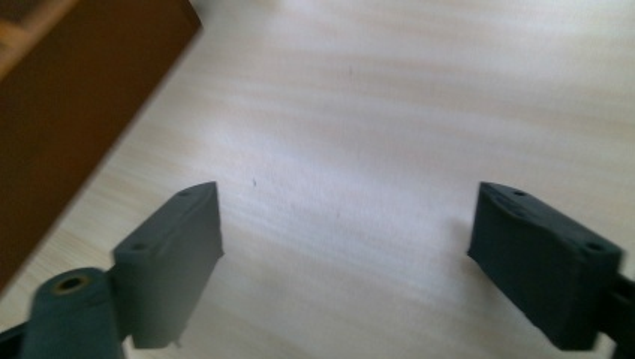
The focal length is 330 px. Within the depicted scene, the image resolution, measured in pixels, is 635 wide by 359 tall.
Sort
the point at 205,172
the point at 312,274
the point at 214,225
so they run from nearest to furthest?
1. the point at 214,225
2. the point at 312,274
3. the point at 205,172

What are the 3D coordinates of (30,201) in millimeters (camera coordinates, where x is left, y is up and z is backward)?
(115, -9, -130)

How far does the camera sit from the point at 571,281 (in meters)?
0.060

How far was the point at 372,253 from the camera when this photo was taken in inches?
4.58

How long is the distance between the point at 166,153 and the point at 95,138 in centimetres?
3.2

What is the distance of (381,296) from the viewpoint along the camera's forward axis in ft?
0.358

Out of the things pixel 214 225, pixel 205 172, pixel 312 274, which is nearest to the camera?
pixel 214 225

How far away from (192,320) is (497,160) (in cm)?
12.8

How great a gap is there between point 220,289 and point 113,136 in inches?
3.62

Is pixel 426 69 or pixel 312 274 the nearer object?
pixel 312 274

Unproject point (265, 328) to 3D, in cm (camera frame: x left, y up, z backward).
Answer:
(1.7, -5.1, -11.1)

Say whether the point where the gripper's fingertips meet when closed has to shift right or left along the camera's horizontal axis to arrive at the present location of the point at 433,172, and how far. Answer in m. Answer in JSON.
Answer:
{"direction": "right", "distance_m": 0.036}

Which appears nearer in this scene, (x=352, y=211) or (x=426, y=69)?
(x=352, y=211)

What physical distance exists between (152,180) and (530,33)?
0.598 feet

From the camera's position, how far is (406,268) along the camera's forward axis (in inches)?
4.43

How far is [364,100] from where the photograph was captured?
0.144 meters

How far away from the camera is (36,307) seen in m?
0.053

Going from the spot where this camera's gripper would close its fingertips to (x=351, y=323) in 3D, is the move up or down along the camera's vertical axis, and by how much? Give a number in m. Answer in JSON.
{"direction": "down", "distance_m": 0.041}

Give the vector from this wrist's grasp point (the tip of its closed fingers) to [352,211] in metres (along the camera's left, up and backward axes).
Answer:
(-0.005, -0.006, -0.012)

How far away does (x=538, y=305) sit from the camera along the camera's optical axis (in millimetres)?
69

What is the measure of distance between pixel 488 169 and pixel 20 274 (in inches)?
7.60

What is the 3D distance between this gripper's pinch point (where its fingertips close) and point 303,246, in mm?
25

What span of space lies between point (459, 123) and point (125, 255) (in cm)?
12.4

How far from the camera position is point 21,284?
13.2 cm

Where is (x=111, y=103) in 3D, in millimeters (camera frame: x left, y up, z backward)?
(93, 34, -147)

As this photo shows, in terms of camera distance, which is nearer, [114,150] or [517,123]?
[517,123]

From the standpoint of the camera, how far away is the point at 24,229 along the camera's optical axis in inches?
5.18
